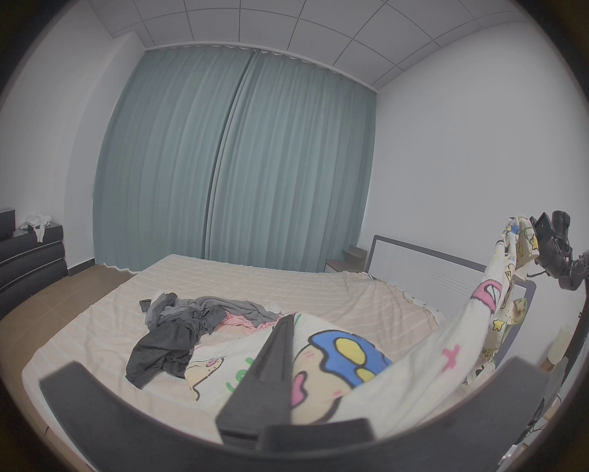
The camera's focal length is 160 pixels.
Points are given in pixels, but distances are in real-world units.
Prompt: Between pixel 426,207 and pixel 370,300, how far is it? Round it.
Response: 0.9 meters

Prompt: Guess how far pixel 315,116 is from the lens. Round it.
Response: 1.5 meters

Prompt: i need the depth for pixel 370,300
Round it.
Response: 0.9 meters

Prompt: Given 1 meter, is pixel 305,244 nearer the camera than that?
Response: Nope

